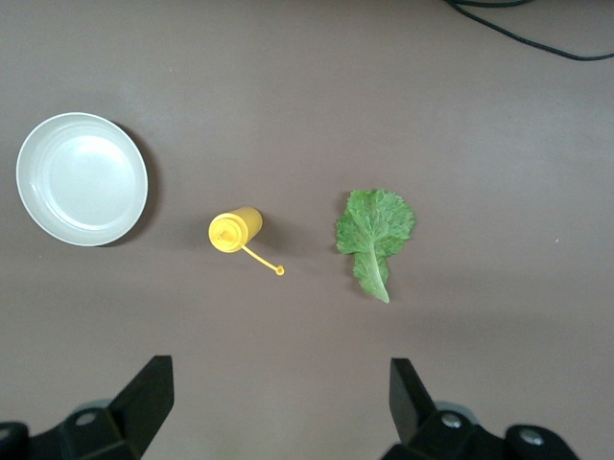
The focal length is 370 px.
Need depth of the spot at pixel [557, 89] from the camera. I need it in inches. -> ~21.6 in.
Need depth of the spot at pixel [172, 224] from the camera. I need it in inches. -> ~23.1 in.
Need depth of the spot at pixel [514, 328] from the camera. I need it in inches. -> ~23.8 in.
